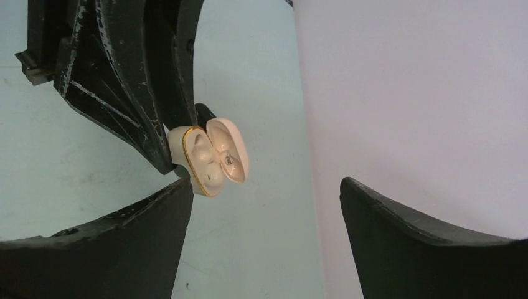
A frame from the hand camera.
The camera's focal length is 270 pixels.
How far is it from the fingertips to the lid located at 224,134?
about 0.052 metres
Determine whether the gripper is lined up with the cream charging case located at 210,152 to a tolerance of 0.026 metres.
nope
Along the approach direction, how far is the cream charging case past the fingertips?
about 0.034 metres
